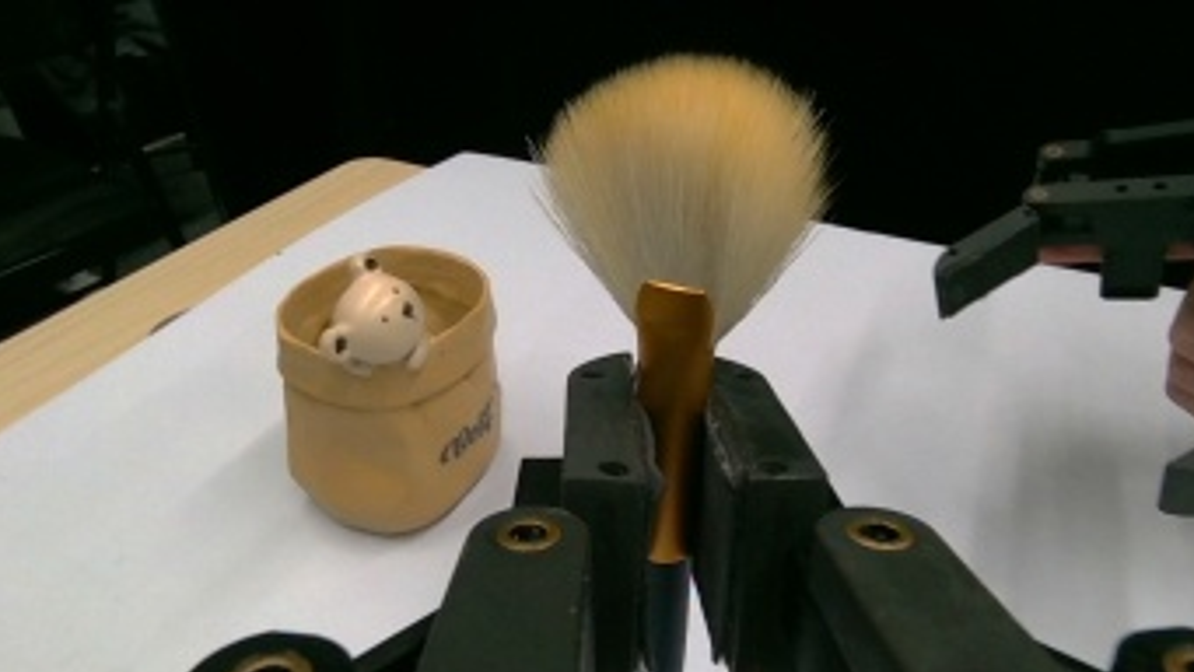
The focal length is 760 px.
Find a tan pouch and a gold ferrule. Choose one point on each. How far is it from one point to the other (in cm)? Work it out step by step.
Tan pouch: at (393, 428), depth ≈ 25.2 cm
Gold ferrule: at (674, 306), depth ≈ 9.5 cm
Offset across the image ≈ 8.1 cm
Depth offset = 25.2 - 9.5 = 15.7 cm
Distance = sqrt(offset across the image^2 + depth offset^2) = sqrt(8.1^2 + 15.7^2) = 17.7 cm
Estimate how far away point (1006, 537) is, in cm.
29.5
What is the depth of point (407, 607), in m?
0.259
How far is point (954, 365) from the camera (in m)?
0.381
